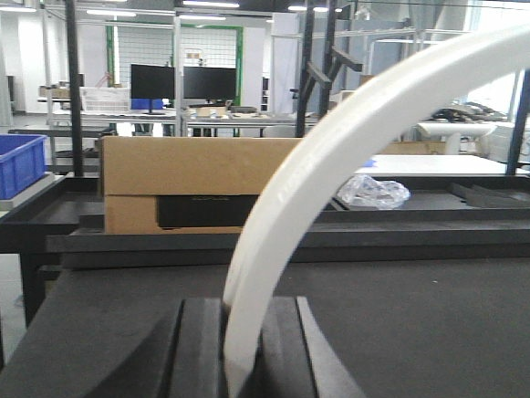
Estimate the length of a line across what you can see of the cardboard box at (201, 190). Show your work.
True span ~ 20.3 cm
Edge pixels: (201, 138), (201, 232)
Apparent span = 232 - 138 = 94 px
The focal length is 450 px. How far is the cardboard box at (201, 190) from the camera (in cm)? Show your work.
Distance from the camera = focal length * true span / apparent span = 450 * 20.3 / 94 = 97.2 cm
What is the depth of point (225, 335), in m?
0.086
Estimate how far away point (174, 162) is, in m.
0.942
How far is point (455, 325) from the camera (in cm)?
78.9
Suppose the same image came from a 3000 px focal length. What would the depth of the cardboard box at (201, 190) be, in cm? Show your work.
Distance from the camera = focal length * true span / apparent span = 3000 * 20.3 / 94 = 647.9 cm
